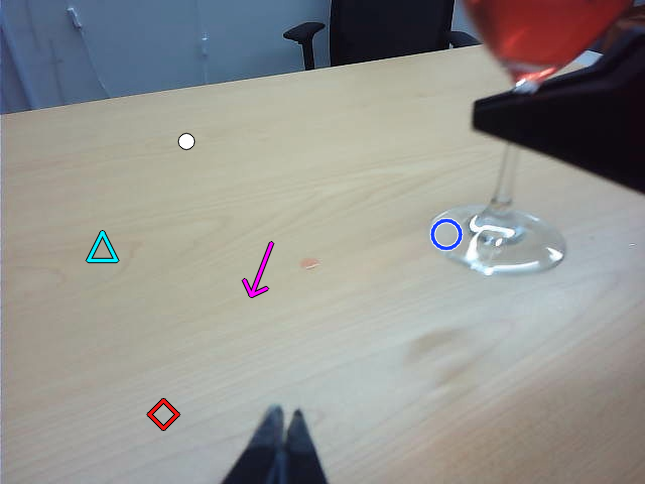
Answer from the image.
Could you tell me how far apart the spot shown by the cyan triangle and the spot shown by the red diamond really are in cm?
My estimate is 17.5 centimeters.
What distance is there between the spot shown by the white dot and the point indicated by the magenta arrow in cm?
roughly 28.7 centimeters
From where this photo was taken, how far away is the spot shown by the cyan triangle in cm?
Roughly 36.1 centimeters from the viewpoint.
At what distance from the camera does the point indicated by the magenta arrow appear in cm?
Maybe 31.5 centimeters.
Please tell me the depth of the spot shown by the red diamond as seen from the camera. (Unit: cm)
It's about 24.0 centimeters away.
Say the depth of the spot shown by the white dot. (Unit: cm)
Looks like 53.0 centimeters.
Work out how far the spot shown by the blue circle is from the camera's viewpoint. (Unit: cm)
The depth is 37.9 centimeters.
